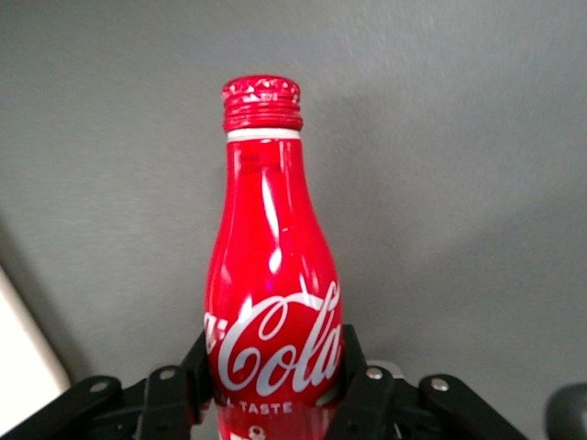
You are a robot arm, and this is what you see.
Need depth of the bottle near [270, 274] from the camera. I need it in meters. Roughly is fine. Around 0.10 m
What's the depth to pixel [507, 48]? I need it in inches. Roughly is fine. Around 7 in
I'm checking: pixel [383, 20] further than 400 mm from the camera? Nope
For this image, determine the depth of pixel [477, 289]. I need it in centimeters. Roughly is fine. Around 18 cm
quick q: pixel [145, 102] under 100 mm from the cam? Nope
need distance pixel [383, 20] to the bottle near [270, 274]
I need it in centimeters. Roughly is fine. Around 14 cm
